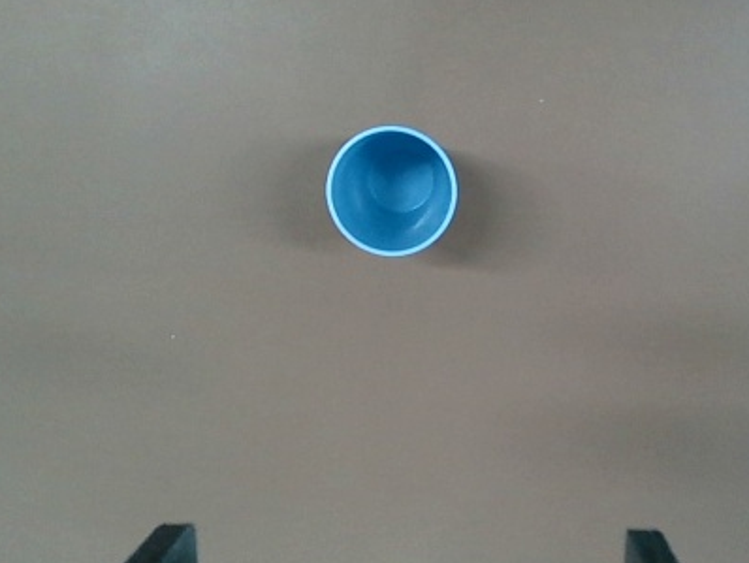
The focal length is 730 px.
Input: what's the in-plane offset to the cup at (392, 179) from the tool tip's line
A rough figure will do. Reply in plain English.
Output: In the wrist camera view, aligning the jaws with the cup at (392, 179) takes a move of 4 cm left and 9 cm up.
Input: What forward distance along the gripper's pointing direction separates the fingertips from the cup at (392, 179)? A rough figure will do. Reply in plain English.
Output: The gripper's remaining advance to be level with the cup at (392, 179) is 39 cm.
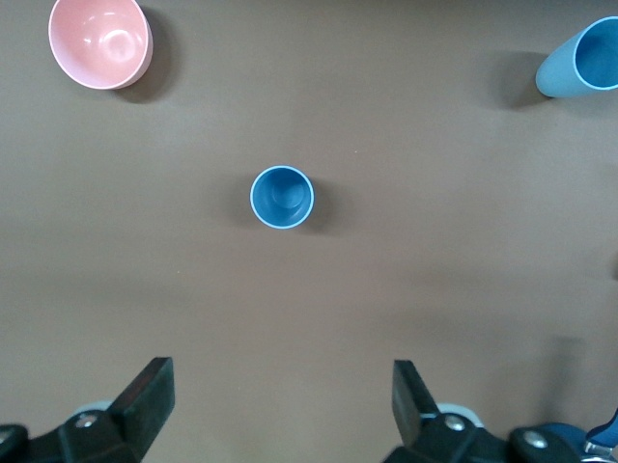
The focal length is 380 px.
Input: what's the in-plane offset to the cup at (282, 190) from the tool tip's line
A rough figure will do. Reply in plain English.
Output: In the wrist camera view, aligning the jaws with the cup at (282, 190) takes a move of 3 cm left and 8 cm up.
Input: What forward distance along the gripper's pointing direction separates the fingertips from the cup at (282, 190)? A rough figure will do. Reply in plain English.
Output: The gripper's remaining advance to be level with the cup at (282, 190) is 42 cm.
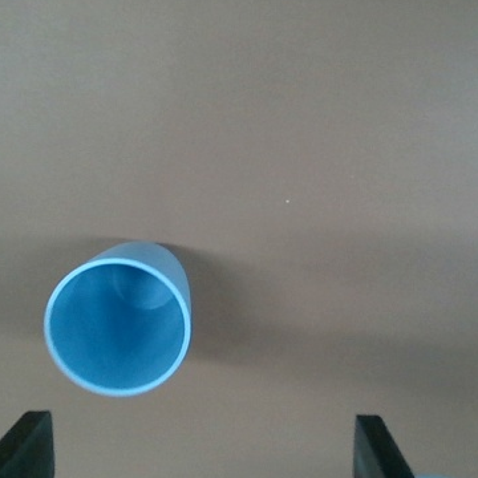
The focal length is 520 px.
Input: What forward distance along the gripper's pointing direction separates the fingertips from the cup at (120, 311)? A rough figure will do. Reply in plain English.
Output: The gripper's remaining advance to be level with the cup at (120, 311) is 21 cm.
